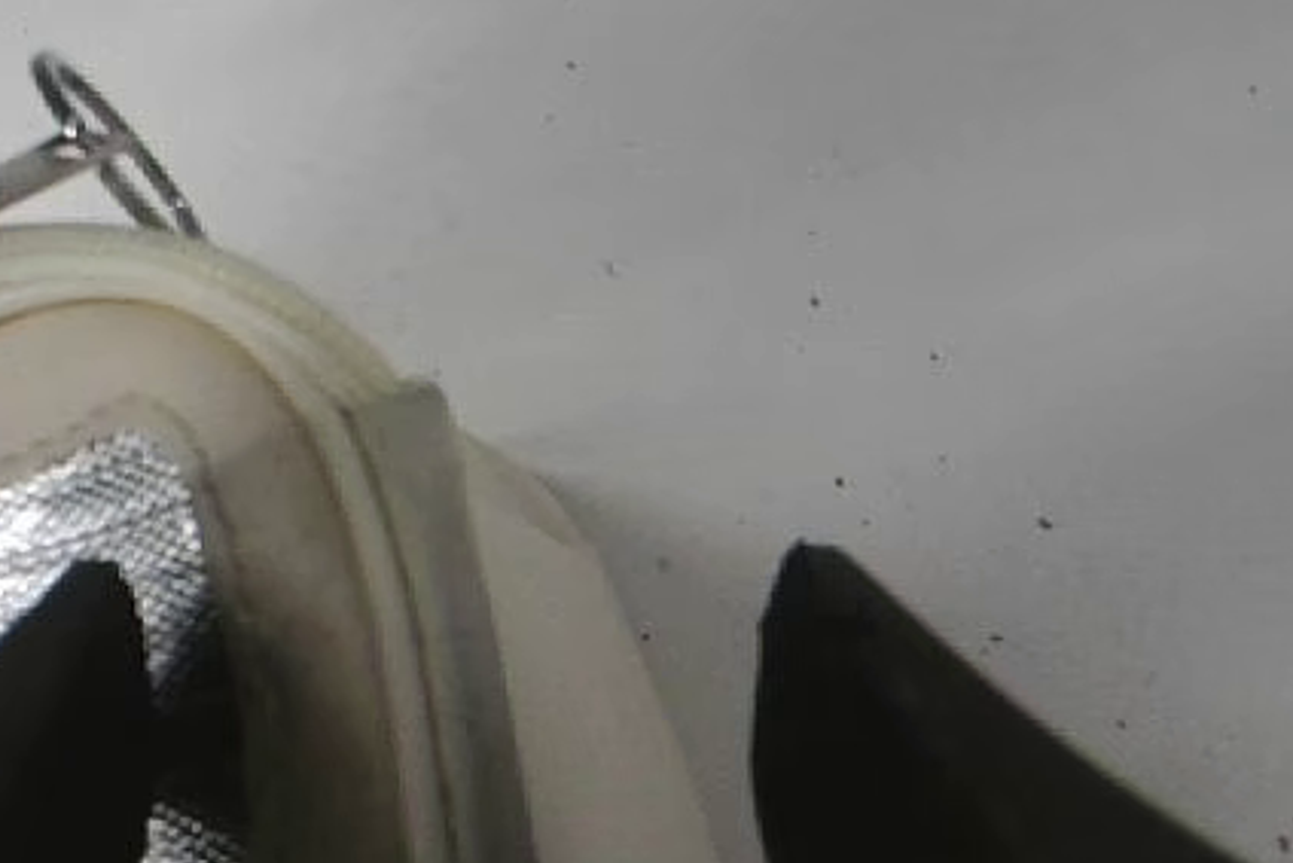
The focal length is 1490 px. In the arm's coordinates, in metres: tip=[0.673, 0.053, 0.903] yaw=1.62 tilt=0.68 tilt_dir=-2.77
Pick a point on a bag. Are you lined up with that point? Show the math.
Bag: at (56, 724)
Going straight down, the gripper lands at: (633, 686)
Offset right in the image ≈ -0.019 m
Offset up in the image ≈ -0.002 m
Image right, in the arm's axes = (cos(yaw), sin(yaw)) = (cos(1.62), sin(1.62)) = (-0.049, 0.999)
Image up, in the arm's axes = (-sin(yaw), cos(yaw)) = (-0.999, -0.049)
Move = offset right * image right + offset up * image up = -0.019 * (-0.049, 0.999) + (-0.002) * (-0.999, -0.049) = (0.003, -0.019) m
Target = tip + move = (0.673, 0.053) + (0.003, -0.019) = (0.676, 0.034) m
Length of the move = sqrt(0.003^2 + (-0.019)^2) = 0.019 m
Lined up (within 0.02 m)? 0.019 < 0.02, so yes
